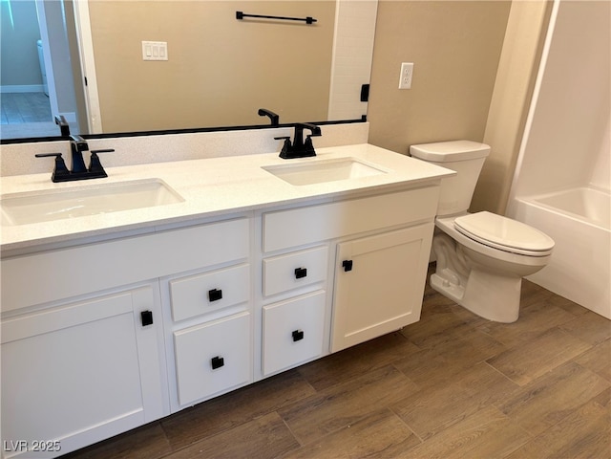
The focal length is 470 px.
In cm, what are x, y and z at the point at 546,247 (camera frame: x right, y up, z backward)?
(112, -8, -220)

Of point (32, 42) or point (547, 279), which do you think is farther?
point (547, 279)

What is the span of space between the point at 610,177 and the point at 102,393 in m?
3.11

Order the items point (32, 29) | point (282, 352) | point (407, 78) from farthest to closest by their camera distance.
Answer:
1. point (407, 78)
2. point (282, 352)
3. point (32, 29)

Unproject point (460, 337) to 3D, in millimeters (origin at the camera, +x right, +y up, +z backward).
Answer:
(752, -520, -2287)

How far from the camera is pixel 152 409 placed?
1.53m

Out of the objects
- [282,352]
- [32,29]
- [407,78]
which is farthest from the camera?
[407,78]

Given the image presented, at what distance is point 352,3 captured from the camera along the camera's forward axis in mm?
2035

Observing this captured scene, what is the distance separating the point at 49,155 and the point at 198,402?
95cm

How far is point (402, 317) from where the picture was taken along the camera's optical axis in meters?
2.09

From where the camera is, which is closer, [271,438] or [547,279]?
[271,438]

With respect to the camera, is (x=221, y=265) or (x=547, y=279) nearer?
(x=221, y=265)

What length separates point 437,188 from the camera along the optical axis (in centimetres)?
190

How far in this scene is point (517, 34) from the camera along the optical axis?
257 cm

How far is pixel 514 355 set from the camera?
217 cm

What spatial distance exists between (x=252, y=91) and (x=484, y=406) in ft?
5.08

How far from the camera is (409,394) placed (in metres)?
1.90

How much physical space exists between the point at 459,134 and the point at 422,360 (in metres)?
1.33

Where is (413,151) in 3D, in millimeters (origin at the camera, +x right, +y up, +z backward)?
(564, 405, -2457)

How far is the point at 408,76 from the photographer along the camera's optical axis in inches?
92.5

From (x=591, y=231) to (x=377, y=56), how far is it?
144cm

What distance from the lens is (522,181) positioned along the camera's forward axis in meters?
2.78

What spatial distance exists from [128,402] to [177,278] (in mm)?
427
